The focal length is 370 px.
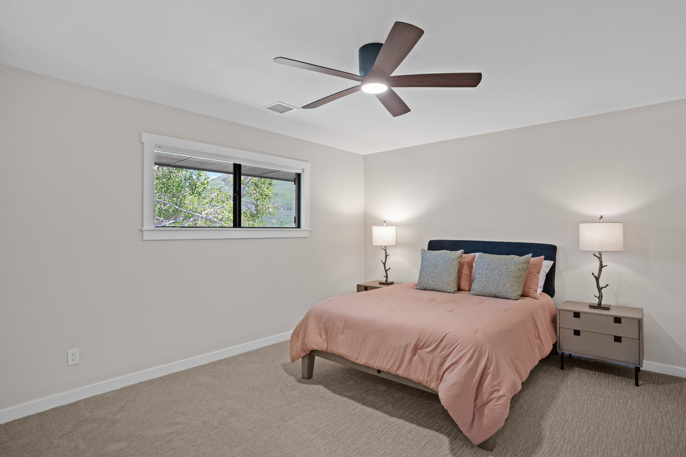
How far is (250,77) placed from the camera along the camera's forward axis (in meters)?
2.79

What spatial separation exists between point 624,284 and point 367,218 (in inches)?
124

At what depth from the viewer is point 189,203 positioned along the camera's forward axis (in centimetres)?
372

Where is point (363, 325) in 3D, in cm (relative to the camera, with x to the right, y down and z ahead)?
(16, 73, 278)

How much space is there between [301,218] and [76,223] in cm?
236

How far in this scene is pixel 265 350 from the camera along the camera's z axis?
401cm

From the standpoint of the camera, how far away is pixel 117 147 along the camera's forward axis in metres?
3.09

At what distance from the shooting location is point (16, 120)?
260 centimetres

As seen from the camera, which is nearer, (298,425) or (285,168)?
(298,425)

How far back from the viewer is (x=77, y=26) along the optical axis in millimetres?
2105

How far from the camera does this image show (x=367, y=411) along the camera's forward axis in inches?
104

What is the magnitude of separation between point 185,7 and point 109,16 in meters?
0.45

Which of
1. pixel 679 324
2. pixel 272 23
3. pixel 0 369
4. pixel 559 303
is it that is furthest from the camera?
pixel 559 303

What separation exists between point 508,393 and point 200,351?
2.77 metres

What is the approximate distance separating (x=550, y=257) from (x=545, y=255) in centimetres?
5

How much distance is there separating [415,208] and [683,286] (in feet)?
9.19

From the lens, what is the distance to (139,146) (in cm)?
322

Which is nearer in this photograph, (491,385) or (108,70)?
(491,385)

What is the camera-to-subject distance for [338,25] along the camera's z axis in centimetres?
210

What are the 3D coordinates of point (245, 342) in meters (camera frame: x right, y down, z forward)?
(-1.04, 1.23, 3.99)

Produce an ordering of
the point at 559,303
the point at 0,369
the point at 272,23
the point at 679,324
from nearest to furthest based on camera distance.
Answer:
the point at 272,23 → the point at 0,369 → the point at 679,324 → the point at 559,303

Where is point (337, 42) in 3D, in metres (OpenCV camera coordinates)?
(-0.04, -1.15, 2.29)

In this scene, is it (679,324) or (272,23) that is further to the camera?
(679,324)
